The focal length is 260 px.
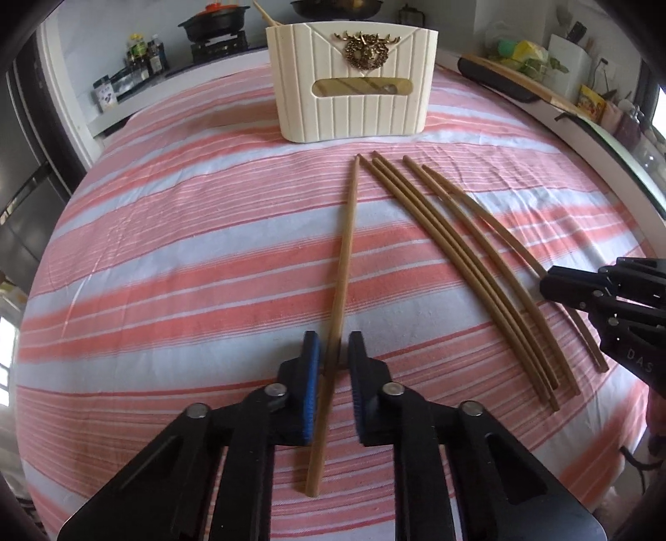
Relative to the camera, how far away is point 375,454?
0.092m

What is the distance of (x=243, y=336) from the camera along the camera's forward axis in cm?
12.5

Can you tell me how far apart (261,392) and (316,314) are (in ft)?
0.200

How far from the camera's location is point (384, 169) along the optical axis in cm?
19.3

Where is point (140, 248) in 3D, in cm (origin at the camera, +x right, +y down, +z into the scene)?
(-15.1, -2.2, 16.2)

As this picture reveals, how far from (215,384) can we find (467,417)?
0.112 m

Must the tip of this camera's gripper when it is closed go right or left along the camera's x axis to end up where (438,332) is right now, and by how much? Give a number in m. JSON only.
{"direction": "right", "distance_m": 0.056}

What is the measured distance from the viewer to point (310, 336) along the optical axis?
4.42 inches

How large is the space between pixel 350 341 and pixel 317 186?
123 mm

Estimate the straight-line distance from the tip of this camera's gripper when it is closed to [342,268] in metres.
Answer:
0.042

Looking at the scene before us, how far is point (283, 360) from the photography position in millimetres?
119

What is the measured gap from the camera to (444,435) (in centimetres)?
6.5

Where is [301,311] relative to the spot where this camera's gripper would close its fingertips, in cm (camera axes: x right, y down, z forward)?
(-1.5, -1.6, 0.2)

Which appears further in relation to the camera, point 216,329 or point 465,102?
point 465,102

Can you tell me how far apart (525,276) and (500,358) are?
67mm

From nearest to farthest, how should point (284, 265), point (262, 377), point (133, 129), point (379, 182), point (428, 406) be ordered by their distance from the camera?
point (428, 406)
point (262, 377)
point (284, 265)
point (379, 182)
point (133, 129)

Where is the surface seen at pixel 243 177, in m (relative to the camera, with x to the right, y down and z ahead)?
(-0.074, -0.083, 0.198)

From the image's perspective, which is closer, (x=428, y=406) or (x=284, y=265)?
(x=428, y=406)

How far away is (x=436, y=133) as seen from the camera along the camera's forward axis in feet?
0.782

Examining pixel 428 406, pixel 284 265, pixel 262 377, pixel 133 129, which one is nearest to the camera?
pixel 428 406

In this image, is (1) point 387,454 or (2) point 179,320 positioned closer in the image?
(1) point 387,454

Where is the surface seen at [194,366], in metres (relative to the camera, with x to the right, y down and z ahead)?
(-0.072, 0.048, 0.116)

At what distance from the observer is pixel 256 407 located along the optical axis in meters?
0.069

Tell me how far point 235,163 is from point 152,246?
10.7 cm

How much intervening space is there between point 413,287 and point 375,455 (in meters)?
0.089

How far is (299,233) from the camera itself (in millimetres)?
162

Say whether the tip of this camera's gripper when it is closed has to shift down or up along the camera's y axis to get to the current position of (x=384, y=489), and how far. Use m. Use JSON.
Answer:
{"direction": "down", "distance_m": 0.059}
